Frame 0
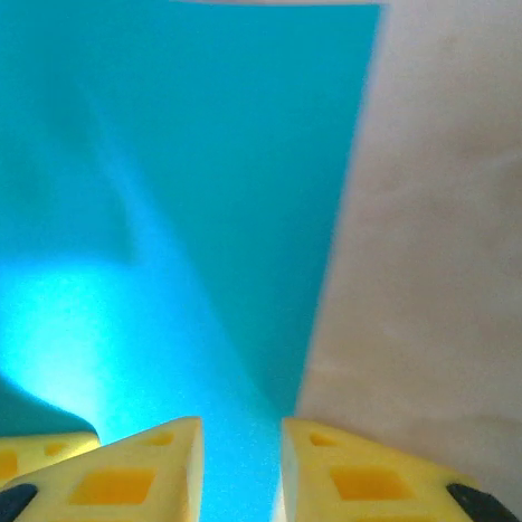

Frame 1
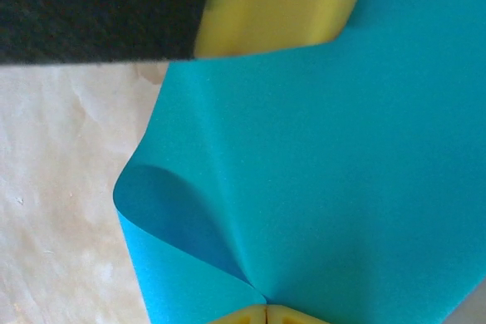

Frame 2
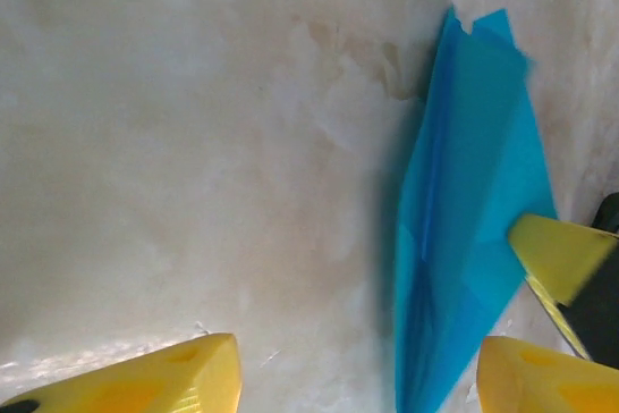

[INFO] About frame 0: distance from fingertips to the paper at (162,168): 6.3cm
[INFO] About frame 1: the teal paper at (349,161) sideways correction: 1.9cm right
